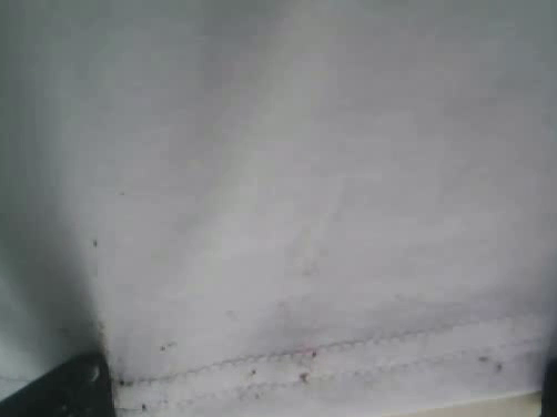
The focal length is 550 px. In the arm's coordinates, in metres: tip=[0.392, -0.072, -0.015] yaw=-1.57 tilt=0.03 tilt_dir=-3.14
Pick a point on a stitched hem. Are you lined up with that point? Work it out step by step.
Stitched hem: pixel (330, 360)
Spot straight below the gripper: (324, 373)
Offset right in the image ≈ 0.001 m
Offset up in the image ≈ 0.003 m
Image right, in the arm's axes = (cos(yaw), sin(yaw)) = (cos(-1.57), sin(-1.57)) = (0.001, -1.000)
Image up, in the arm's axes = (-sin(yaw), cos(yaw)) = (1.000, 0.001)
Move = offset right * image right + offset up * image up = 0.001 * (0.001, -1.000) + 0.003 * (1.000, 0.001) = (0.003, -0.001) m
New position = tip + move = (0.392, -0.072) + (0.003, -0.001) = (0.395, -0.073) m
Length of the move = sqrt(0.003^2 + (-0.001)^2) = 0.003 m
Lined up (within 0.02 m)? 0.003 < 0.02, so yes
